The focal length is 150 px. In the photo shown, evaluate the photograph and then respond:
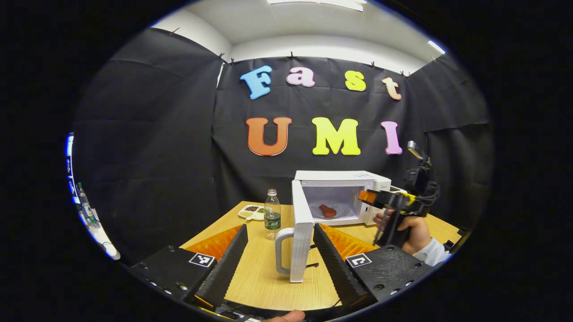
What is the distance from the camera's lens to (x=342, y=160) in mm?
916

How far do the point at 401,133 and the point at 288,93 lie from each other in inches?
37.69

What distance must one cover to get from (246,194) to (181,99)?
832 millimetres

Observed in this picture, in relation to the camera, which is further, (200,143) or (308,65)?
(308,65)

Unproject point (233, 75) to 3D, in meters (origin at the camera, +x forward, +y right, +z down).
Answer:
(0.916, -0.419, -0.820)

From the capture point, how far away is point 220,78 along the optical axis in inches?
35.21

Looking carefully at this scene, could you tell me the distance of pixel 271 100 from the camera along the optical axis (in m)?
0.93

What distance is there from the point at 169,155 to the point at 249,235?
60.7cm

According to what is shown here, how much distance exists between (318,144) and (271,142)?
0.31 m

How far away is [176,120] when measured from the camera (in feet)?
1.97

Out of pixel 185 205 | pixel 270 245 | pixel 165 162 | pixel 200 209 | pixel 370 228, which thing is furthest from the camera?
pixel 200 209

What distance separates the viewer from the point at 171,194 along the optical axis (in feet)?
1.89

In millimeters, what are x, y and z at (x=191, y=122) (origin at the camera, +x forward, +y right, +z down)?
(701, -566, -283)

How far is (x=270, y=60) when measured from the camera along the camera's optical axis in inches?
36.18

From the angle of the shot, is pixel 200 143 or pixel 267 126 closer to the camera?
pixel 200 143

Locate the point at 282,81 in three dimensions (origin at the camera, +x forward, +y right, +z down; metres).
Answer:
(0.927, -0.019, -0.714)

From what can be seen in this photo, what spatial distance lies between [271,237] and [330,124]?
2.783ft

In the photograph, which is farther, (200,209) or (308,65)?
(308,65)

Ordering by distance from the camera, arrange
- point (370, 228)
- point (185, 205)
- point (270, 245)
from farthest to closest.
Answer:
point (185, 205) > point (370, 228) > point (270, 245)

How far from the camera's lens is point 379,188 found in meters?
0.45

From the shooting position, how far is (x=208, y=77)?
0.75 m

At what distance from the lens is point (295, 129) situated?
934 mm

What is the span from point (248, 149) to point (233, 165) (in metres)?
0.16
